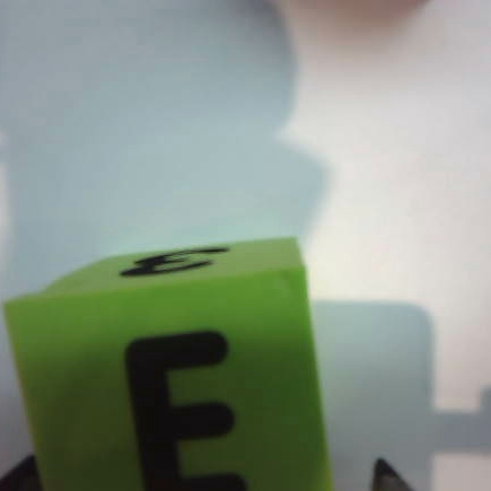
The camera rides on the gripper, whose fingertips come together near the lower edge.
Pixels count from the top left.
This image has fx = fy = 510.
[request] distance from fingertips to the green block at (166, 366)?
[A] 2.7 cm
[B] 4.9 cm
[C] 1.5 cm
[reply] A
